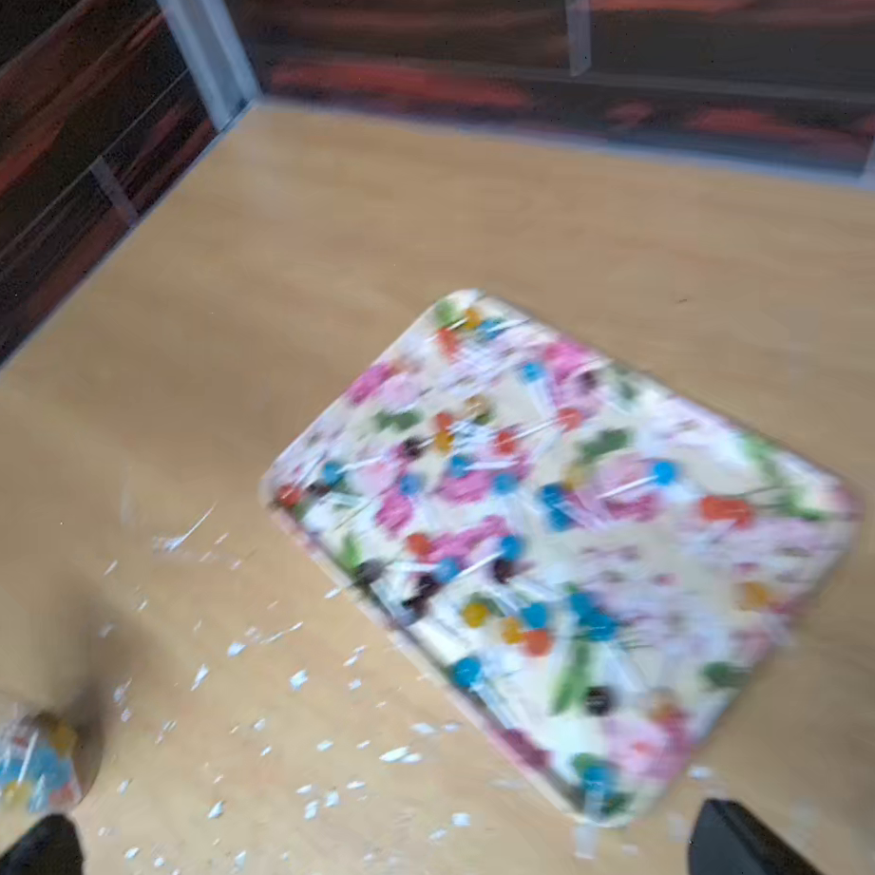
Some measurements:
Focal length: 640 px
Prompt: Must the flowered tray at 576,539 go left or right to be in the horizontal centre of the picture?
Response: Left.

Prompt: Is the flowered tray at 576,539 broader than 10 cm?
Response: Yes.

